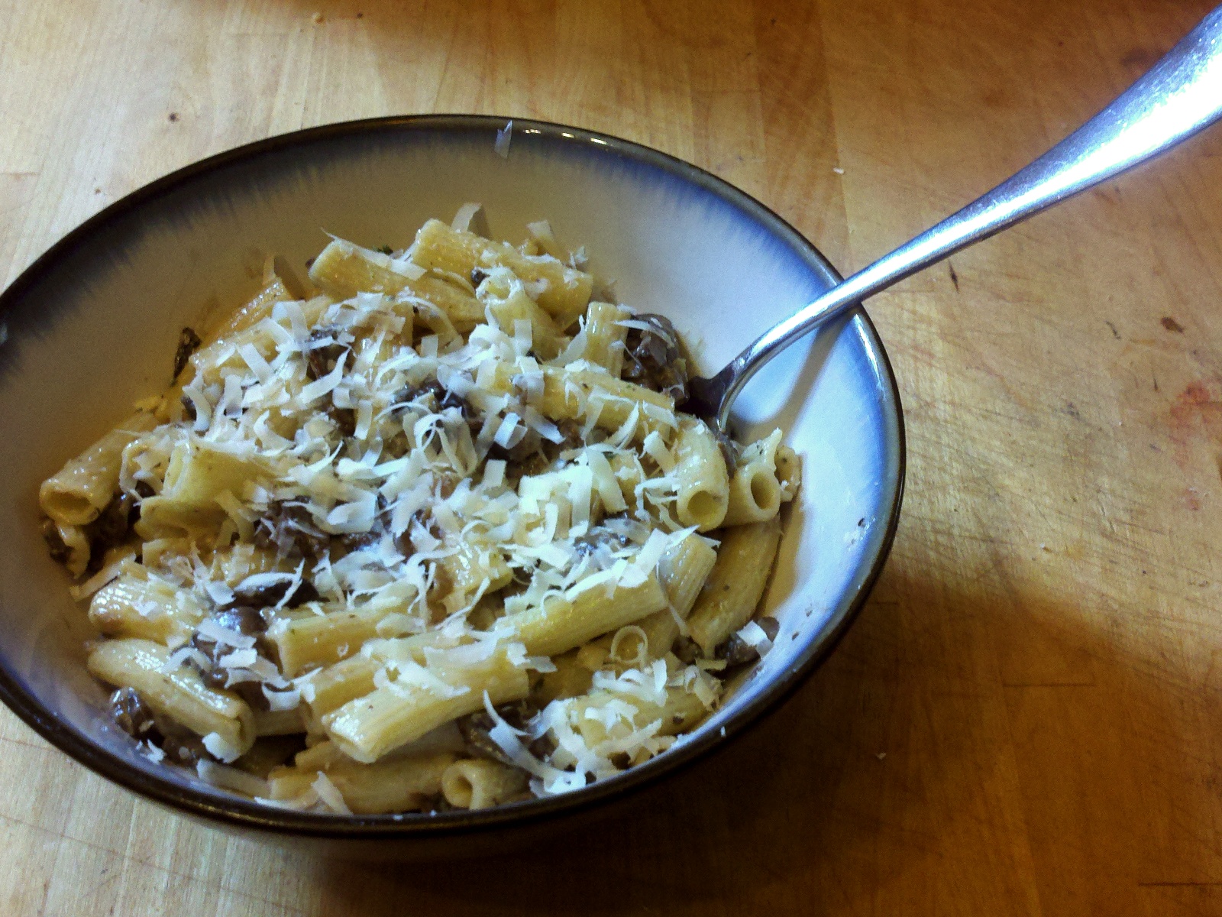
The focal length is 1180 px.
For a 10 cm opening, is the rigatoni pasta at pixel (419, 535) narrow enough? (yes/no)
No

